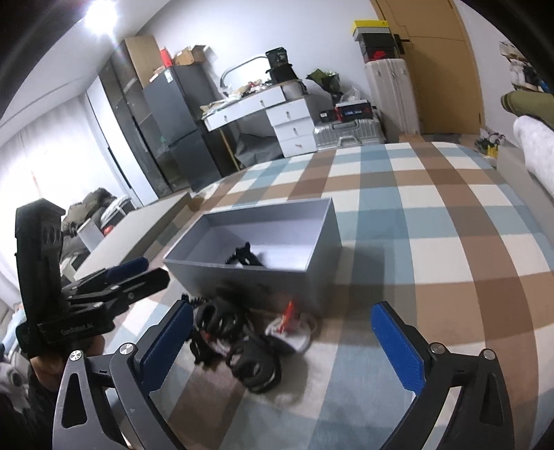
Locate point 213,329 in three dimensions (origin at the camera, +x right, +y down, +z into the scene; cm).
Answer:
(-6.4, 8.1, 17.6)

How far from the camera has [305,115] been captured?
4.763 feet

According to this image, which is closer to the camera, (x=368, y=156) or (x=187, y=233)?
(x=187, y=233)

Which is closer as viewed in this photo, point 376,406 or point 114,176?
point 376,406

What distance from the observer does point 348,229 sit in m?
0.260

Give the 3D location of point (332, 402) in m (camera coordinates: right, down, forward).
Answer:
(0.035, 0.116, 0.118)

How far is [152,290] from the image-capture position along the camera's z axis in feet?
0.473

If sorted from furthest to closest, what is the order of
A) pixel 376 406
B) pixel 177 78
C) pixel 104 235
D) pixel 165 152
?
pixel 165 152
pixel 177 78
pixel 104 235
pixel 376 406

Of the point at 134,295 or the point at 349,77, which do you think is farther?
the point at 349,77

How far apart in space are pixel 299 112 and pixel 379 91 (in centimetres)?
64.6

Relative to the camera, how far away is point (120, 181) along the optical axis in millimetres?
2510

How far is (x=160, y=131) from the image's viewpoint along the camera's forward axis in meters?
1.932

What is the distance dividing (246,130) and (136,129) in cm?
143.1

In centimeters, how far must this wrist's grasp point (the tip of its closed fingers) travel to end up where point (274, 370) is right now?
5.5

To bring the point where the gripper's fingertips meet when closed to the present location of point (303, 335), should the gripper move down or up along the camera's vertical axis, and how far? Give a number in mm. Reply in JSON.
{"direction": "down", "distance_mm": 43}

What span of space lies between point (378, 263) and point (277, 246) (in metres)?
0.127

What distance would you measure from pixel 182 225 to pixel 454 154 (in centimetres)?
63.9

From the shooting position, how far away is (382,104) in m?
1.169

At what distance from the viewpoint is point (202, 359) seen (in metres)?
0.171

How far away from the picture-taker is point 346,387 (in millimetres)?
124

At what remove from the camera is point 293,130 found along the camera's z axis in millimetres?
1582

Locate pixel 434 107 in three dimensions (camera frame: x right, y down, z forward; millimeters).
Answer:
(1402, -1242, 1317)

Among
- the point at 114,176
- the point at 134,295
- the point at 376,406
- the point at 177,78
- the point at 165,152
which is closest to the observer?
the point at 376,406

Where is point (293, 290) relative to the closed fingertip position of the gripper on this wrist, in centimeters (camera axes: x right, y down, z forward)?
(0.7, 0.2, 3.3)

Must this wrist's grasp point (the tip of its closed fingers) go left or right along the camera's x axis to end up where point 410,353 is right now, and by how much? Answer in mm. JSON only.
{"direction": "right", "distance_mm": 47}

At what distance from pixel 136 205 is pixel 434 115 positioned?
4100mm

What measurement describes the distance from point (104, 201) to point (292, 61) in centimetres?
219.9
